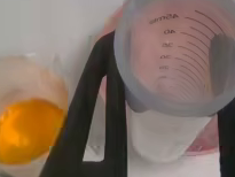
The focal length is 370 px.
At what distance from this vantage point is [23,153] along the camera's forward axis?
1.113ft

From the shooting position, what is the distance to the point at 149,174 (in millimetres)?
345

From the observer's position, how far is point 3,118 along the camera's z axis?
346mm

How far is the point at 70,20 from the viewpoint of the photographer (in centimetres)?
39.1

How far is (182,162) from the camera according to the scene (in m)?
0.351

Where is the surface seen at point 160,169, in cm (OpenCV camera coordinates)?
(4.0, 7.4, 34.7)

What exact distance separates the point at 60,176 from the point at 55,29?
0.320 metres

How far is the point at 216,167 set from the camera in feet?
1.156

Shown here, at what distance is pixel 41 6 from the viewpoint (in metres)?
0.394

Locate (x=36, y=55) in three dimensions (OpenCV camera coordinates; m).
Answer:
(-0.081, -0.033, 0.376)

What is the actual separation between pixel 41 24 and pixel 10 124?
0.354 ft

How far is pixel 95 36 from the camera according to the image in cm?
38.7

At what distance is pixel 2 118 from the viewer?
34.7 cm

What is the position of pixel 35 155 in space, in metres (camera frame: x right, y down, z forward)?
(-0.073, 0.059, 0.340)
